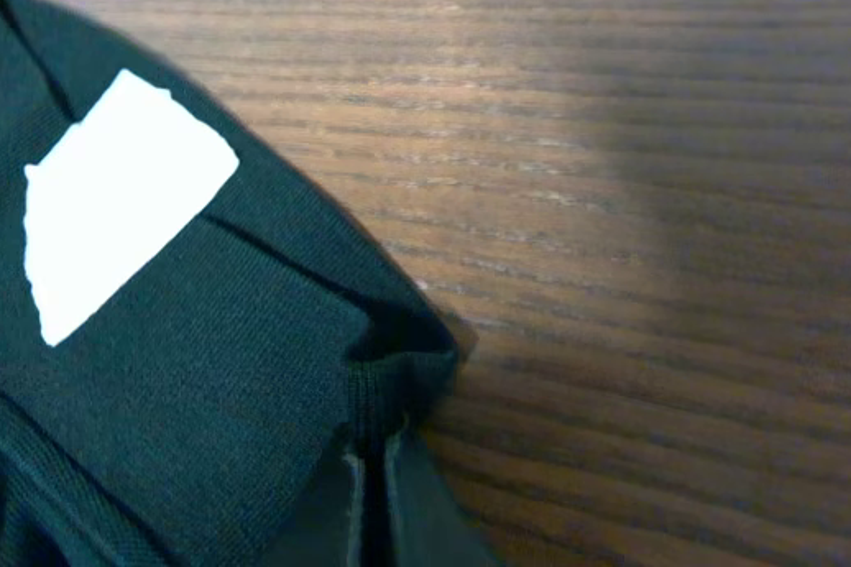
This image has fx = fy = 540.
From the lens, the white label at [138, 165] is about 5.2 in away.
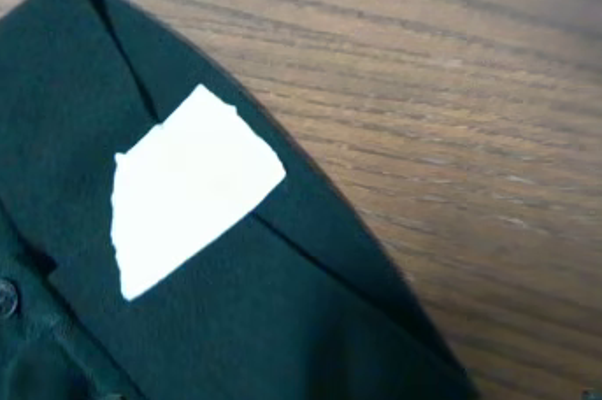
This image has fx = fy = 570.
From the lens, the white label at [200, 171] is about 6.7 in away.
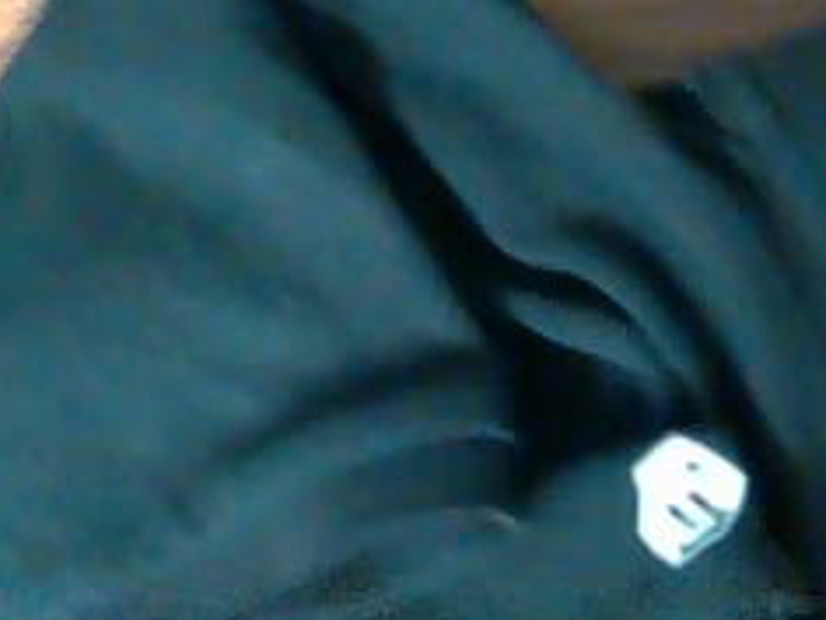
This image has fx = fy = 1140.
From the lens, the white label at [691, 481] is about 7.6 in away.
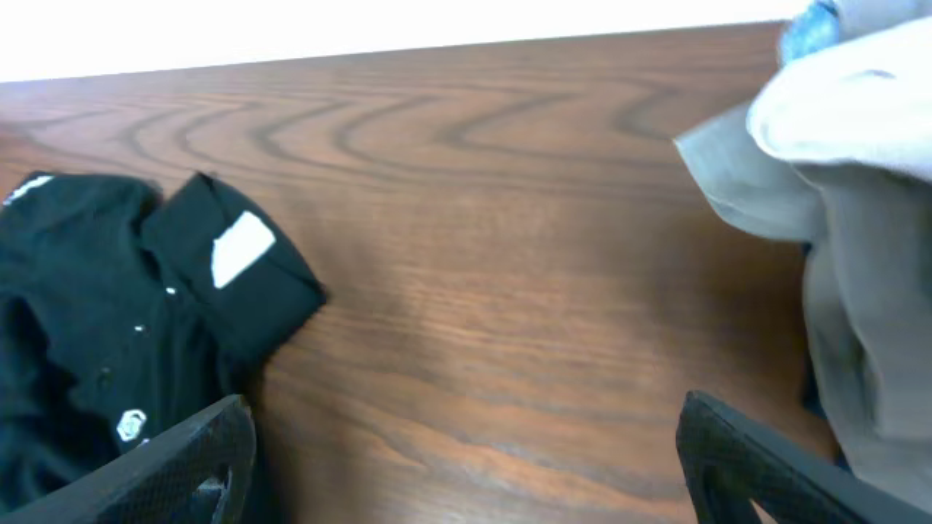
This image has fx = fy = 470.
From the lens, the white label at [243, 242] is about 15.3 in away.
